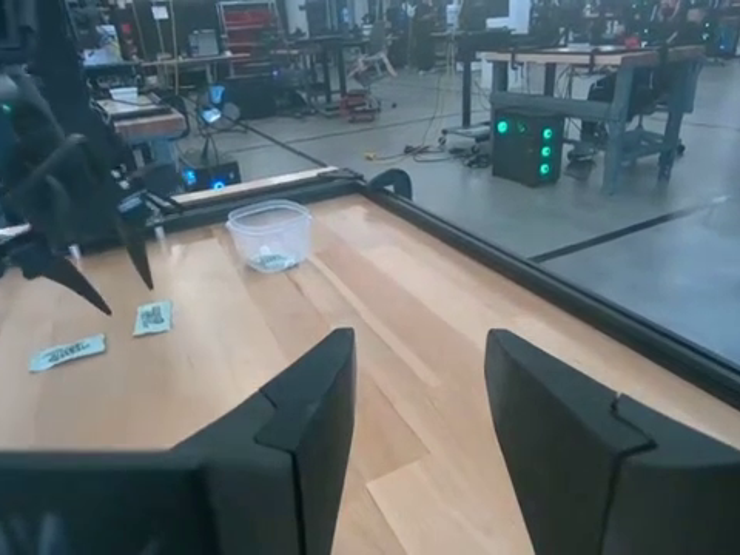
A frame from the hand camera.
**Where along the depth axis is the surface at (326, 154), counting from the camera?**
It's roughly 374.0 centimetres from the lens.

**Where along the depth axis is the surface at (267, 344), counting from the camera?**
It's roughly 43.6 centimetres from the lens.

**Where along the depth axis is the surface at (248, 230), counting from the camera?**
It's roughly 55.5 centimetres from the lens.

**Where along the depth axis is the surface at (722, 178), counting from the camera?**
It's roughly 322.3 centimetres from the lens.

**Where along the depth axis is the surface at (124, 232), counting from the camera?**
It's roughly 40.9 centimetres from the lens.

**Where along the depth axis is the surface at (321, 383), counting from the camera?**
It's roughly 7.8 centimetres from the lens.

